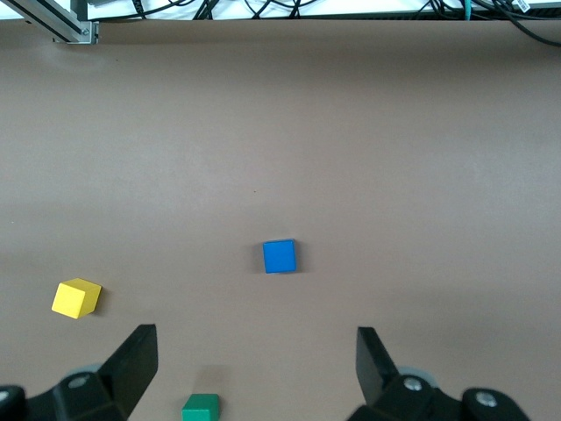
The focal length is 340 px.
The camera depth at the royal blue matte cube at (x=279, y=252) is 21.6 inches.
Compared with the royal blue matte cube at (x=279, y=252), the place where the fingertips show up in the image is lower.
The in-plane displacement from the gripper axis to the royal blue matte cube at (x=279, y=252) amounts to 0.3 inches right and 2.0 inches down.
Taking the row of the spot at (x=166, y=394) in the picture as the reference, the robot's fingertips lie above it.
